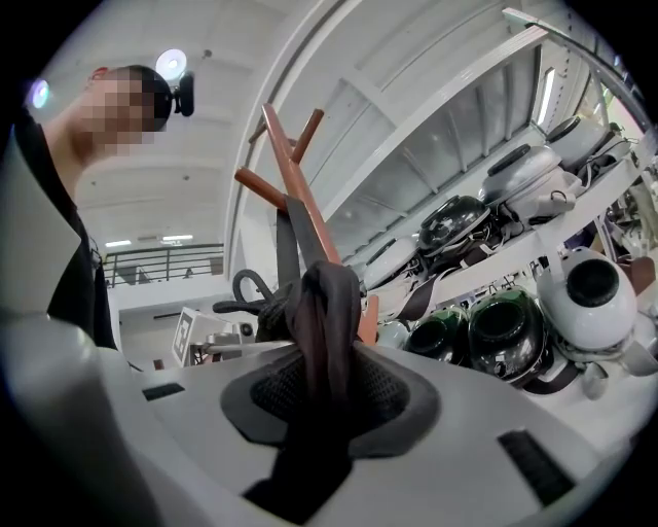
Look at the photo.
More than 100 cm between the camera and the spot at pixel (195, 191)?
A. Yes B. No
A.
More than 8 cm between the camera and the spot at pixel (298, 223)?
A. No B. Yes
B.
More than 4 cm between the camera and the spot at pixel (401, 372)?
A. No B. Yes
B.
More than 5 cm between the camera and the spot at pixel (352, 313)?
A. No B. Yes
B.
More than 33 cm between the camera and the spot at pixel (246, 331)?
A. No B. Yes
A.
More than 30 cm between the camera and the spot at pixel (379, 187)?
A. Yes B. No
A.
